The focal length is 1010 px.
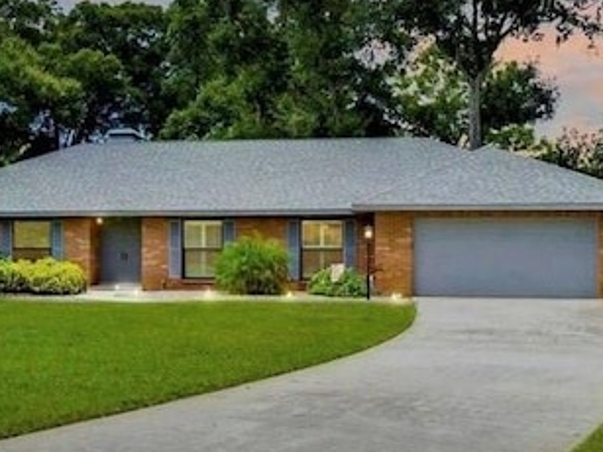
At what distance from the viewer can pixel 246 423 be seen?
8021 millimetres

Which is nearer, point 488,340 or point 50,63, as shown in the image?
point 488,340

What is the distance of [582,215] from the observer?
23.1 meters

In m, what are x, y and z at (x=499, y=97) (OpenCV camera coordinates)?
(7.44, -4.85, 38.28)

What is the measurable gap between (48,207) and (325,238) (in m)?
7.10

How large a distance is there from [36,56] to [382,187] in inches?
591

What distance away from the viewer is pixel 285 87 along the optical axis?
37.4 m

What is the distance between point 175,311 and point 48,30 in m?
25.0

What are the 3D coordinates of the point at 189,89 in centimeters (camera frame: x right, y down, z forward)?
(-449, -547, 3999)

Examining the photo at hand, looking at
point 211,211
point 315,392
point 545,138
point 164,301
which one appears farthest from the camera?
point 545,138

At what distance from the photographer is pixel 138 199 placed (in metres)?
25.8

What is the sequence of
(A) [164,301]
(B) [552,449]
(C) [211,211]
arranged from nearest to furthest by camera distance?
(B) [552,449], (A) [164,301], (C) [211,211]

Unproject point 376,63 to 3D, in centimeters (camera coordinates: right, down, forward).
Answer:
(271, -592, 3678)

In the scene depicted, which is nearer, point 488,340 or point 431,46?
point 488,340

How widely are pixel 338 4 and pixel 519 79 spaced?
7.66 m

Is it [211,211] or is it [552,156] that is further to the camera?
[552,156]

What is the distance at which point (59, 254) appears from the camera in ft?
83.9

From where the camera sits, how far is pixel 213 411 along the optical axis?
8543 mm

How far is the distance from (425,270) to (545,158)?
17794 millimetres

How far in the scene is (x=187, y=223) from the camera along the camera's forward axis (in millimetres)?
25891

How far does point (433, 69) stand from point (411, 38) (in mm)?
2054

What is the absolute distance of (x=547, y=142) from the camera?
39.8 meters

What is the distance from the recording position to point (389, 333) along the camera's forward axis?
14.8 meters
